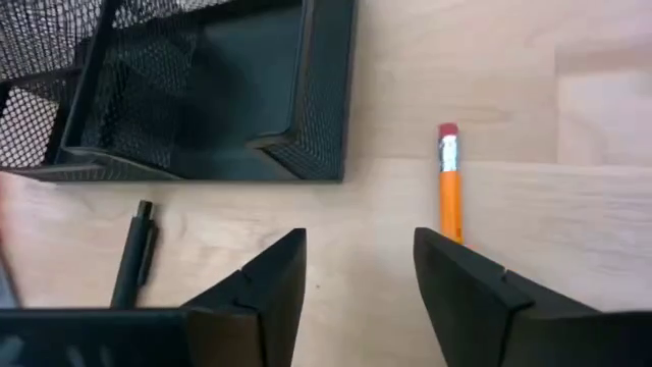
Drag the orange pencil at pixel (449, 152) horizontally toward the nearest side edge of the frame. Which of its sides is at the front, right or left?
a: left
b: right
b
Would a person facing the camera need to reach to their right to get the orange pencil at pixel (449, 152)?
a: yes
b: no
b
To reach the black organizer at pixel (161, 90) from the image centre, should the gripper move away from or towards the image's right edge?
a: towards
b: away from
b
